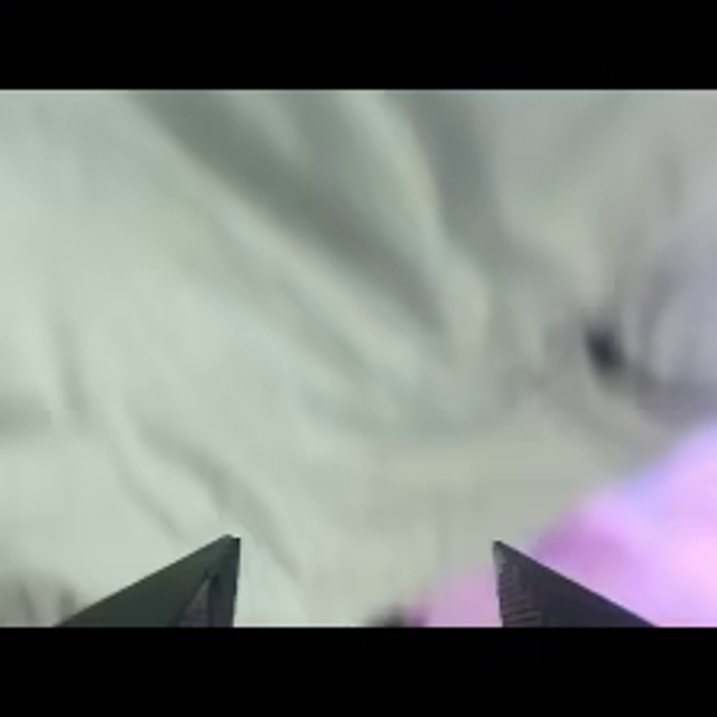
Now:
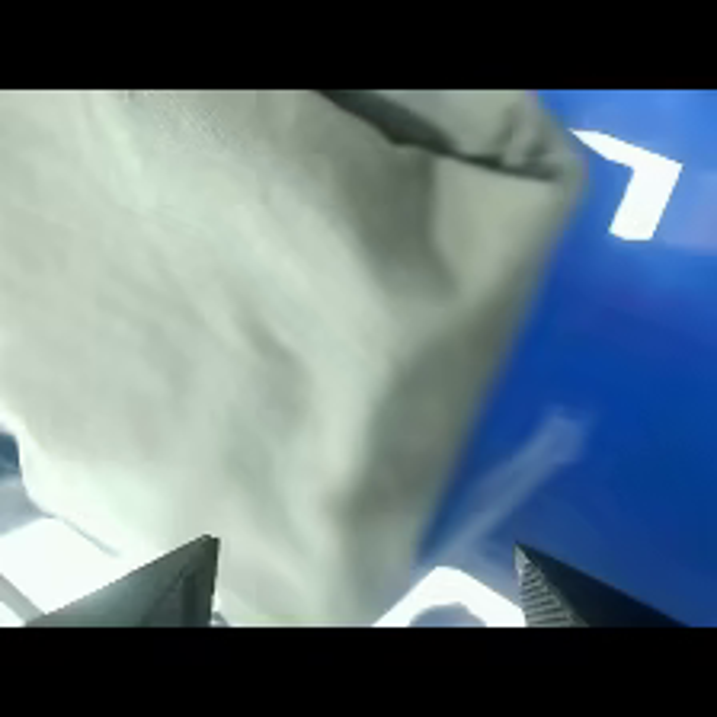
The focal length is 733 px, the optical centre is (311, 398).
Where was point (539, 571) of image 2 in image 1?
on the gripper
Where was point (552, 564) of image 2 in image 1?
on the gripper
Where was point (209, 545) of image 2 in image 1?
on the gripper
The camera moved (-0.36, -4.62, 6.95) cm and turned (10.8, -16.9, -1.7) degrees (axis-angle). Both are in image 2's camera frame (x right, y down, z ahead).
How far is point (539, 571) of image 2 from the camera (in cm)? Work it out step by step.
Match in image 1: it moves with the camera, so can't triangulate
Estimated depth ≈ 14.3 cm
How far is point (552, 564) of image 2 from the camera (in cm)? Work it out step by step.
Match in image 1: it moves with the camera, so can't triangulate
Estimated depth ≈ 14.7 cm
